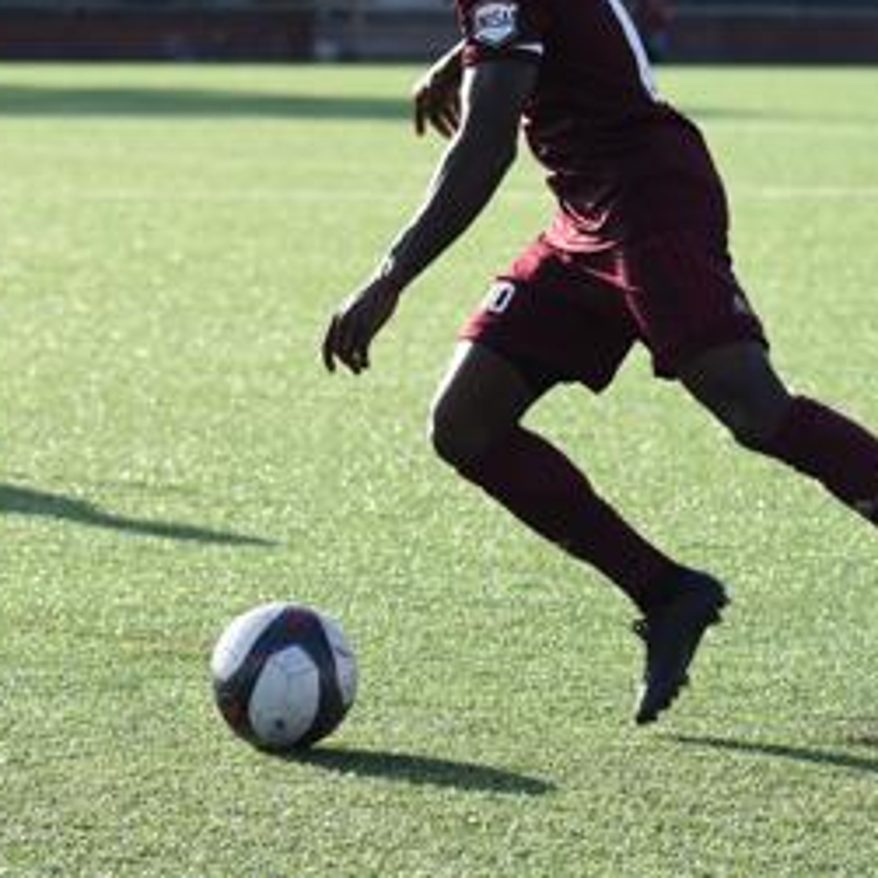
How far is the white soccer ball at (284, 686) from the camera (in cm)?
711.7
